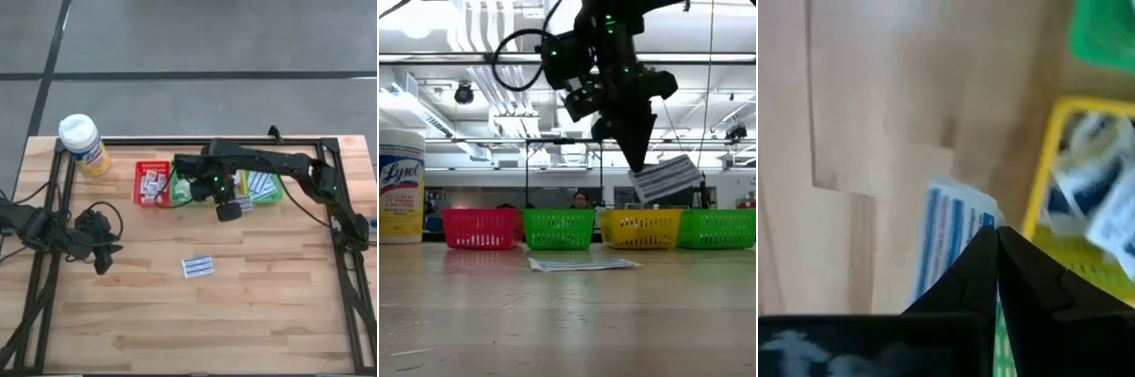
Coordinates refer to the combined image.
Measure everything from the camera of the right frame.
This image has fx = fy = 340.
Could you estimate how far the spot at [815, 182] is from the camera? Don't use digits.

nine inches

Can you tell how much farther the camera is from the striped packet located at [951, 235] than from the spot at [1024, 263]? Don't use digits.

three inches

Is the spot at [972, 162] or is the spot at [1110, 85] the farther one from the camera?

the spot at [972, 162]

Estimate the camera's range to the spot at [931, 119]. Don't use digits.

eight inches

